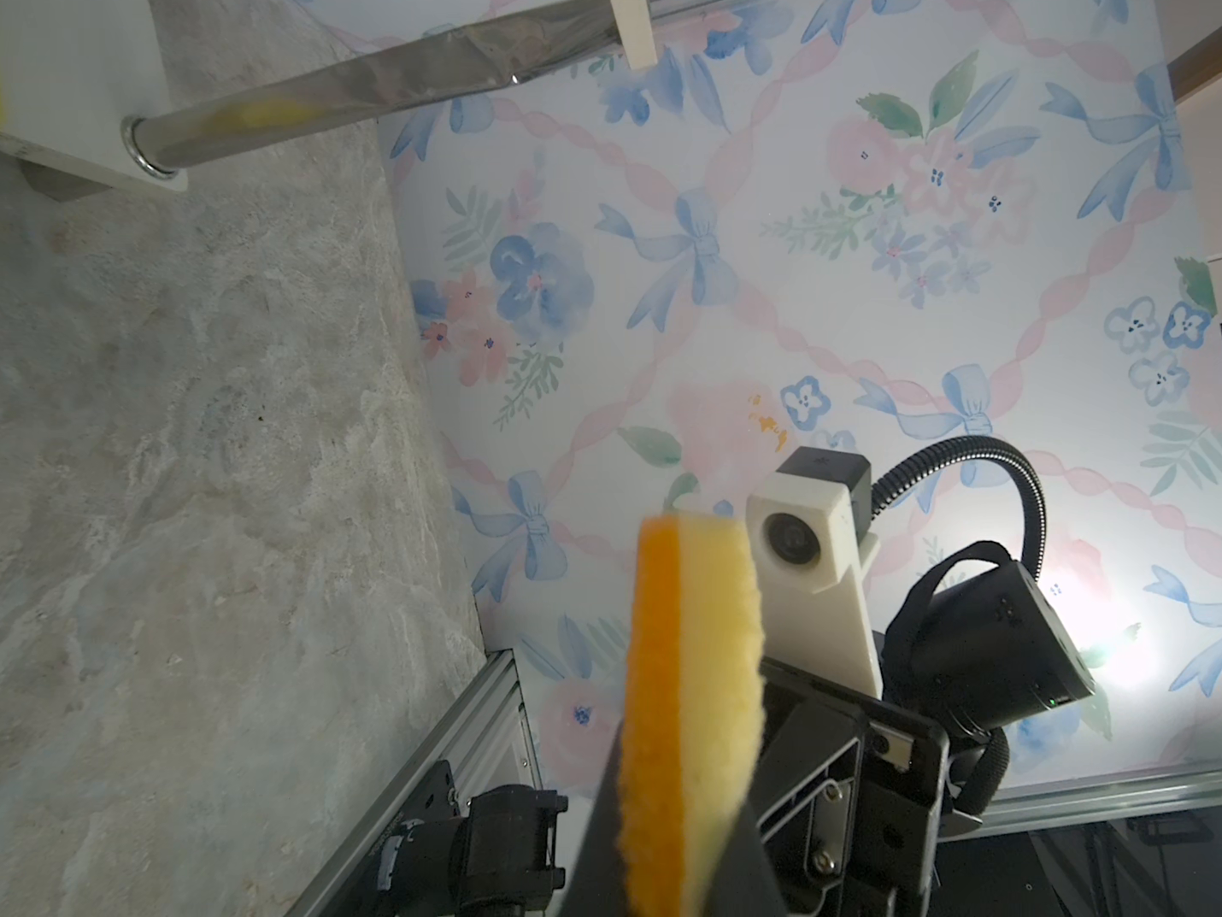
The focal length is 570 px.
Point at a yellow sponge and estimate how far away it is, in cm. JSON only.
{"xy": [676, 847], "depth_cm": 6.9}
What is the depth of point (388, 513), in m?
0.579
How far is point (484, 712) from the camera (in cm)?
68.1
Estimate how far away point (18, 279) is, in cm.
30.1
